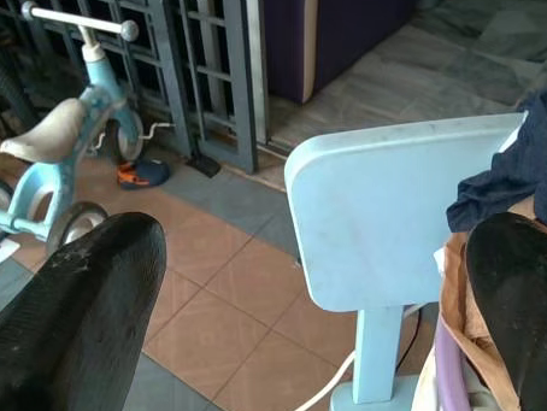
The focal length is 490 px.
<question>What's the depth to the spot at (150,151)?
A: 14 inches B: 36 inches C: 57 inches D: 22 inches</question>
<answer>C</answer>
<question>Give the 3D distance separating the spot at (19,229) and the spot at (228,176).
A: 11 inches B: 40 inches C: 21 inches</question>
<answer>C</answer>
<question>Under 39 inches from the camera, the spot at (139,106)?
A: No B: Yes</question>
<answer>A</answer>
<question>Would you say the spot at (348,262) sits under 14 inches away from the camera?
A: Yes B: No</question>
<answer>B</answer>
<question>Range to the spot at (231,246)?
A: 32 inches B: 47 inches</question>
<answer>B</answer>
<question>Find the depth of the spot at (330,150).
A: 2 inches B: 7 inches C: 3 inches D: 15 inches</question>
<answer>D</answer>
